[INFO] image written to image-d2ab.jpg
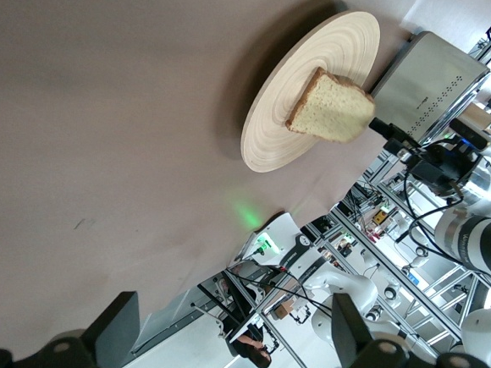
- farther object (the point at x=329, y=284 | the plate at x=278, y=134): the point at x=329, y=284
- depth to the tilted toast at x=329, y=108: 23.6 inches
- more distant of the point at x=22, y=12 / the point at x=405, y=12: the point at x=405, y=12
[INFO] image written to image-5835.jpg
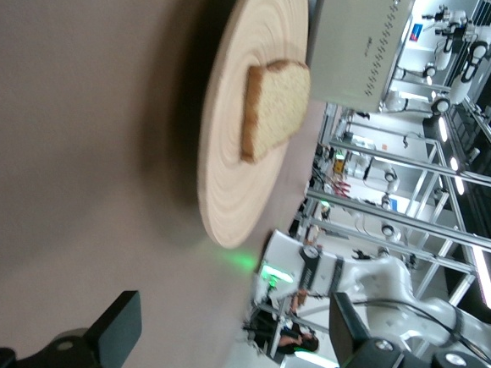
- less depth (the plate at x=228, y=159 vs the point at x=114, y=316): the point at x=114, y=316
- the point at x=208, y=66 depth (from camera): 11.7 inches
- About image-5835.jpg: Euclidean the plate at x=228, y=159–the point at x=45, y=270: 8.5 inches
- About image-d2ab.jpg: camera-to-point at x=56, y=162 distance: 13.6 inches
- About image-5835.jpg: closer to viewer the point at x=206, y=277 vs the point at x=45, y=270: the point at x=45, y=270
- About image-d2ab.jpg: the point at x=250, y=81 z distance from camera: 18.2 inches
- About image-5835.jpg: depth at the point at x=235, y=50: 10.9 inches
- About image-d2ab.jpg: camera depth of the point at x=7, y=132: 11.3 inches
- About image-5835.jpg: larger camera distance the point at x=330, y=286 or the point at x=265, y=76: the point at x=330, y=286
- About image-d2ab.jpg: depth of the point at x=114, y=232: 20.0 inches
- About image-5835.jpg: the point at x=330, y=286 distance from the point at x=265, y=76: 25.1 inches
